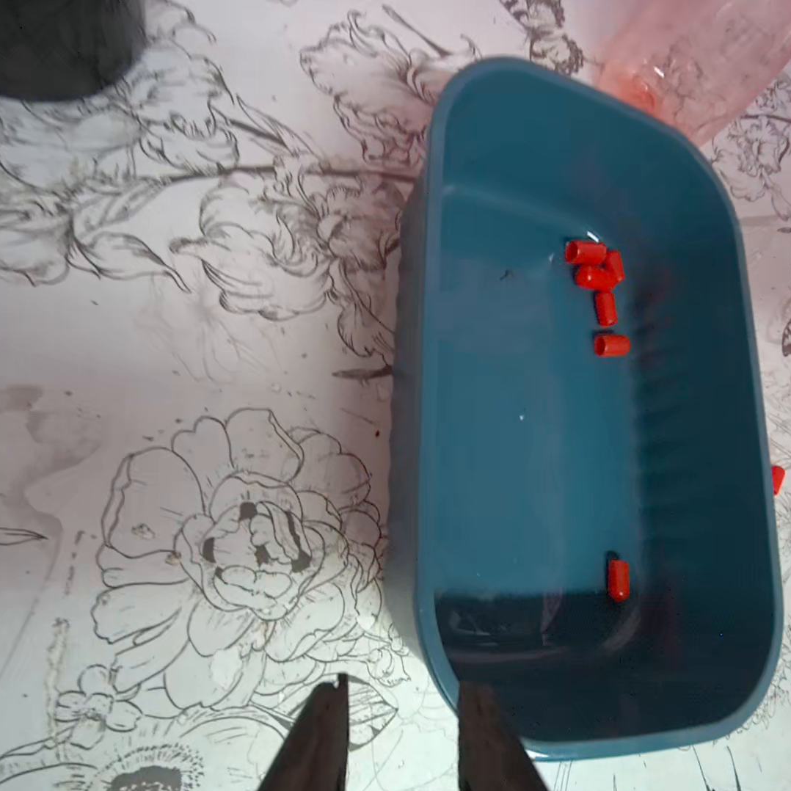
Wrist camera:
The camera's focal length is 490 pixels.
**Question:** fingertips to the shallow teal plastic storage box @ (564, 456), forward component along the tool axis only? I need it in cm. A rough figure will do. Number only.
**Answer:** 16

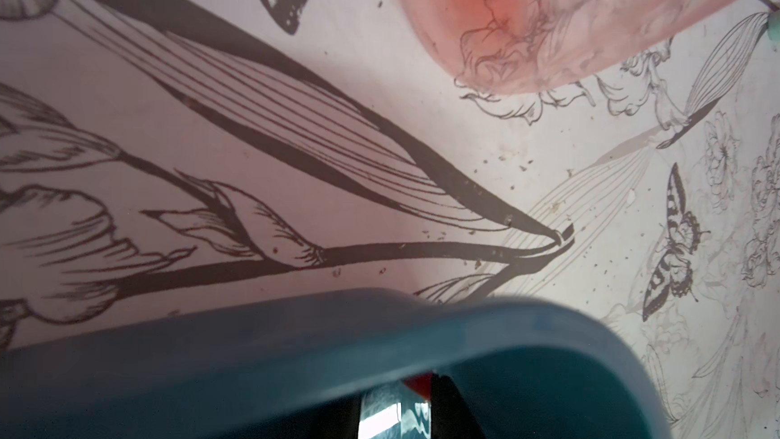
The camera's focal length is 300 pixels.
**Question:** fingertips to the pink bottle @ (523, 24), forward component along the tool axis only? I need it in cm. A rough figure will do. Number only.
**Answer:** 8

